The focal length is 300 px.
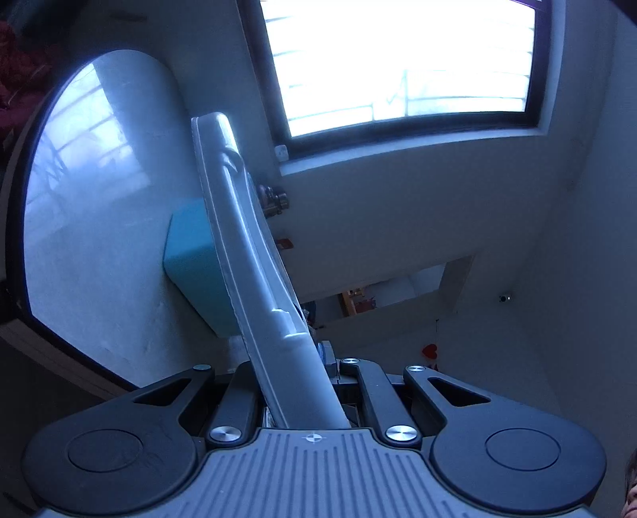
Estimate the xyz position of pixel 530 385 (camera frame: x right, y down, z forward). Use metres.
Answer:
(1.878, 0.968, 1.991)

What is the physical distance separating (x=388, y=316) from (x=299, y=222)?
1.273 meters

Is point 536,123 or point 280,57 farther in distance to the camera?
point 536,123

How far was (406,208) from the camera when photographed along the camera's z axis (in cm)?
129.3

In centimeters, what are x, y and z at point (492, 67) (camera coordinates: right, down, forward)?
(83.2, -98.9, 96.7)

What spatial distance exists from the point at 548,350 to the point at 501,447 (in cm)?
276.7

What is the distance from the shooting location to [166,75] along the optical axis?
1.943 ft

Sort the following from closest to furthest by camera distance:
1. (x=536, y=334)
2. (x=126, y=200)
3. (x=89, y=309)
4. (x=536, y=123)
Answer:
(x=89, y=309)
(x=126, y=200)
(x=536, y=123)
(x=536, y=334)

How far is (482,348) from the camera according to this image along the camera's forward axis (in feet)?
7.044

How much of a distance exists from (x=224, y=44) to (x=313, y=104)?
0.474m

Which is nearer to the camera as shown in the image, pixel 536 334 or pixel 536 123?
pixel 536 123

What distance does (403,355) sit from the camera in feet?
7.065

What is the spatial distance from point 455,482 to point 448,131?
1389 mm

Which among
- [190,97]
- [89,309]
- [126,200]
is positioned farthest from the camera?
[190,97]

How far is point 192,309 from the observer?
1.631ft

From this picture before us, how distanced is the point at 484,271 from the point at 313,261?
1250 millimetres

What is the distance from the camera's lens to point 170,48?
592 millimetres

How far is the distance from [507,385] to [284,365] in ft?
8.814

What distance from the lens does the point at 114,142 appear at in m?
0.320

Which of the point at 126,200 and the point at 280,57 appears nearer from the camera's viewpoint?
the point at 126,200

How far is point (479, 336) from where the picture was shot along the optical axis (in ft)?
7.156

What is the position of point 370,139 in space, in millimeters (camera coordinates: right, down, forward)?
(220, -564, 1131)

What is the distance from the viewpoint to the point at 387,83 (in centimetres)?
101.3
